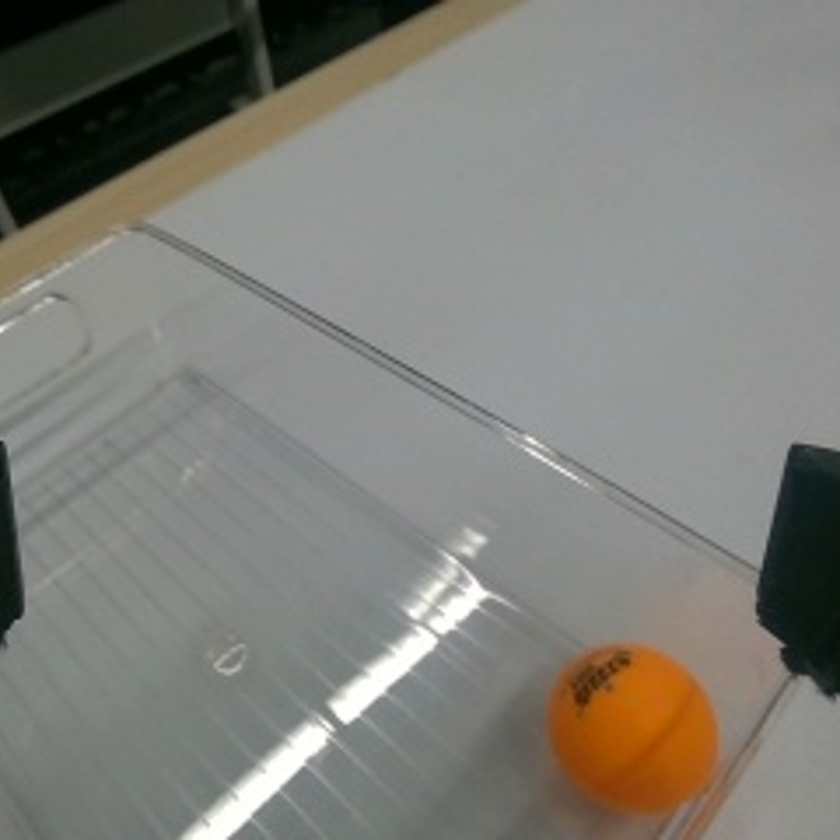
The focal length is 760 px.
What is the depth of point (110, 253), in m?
0.426
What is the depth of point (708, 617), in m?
0.239
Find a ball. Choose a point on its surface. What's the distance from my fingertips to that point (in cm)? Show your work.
Where the fingertips would meet: pixel (386, 470), depth ≈ 11.4 cm
Ball: pixel (631, 726), depth ≈ 17.7 cm
Ahead = object depth − fingertip depth = 17.7 − 11.4 = 6.3 cm
Right of the fingertips ≈ 6.3 cm
Down from the fingertips ≈ 6.4 cm
Straight-line distance = √(ahead² + right² + down²) = √(6.3² + 6.3² + 6.4²) = 11.0 cm
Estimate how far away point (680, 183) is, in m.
0.396
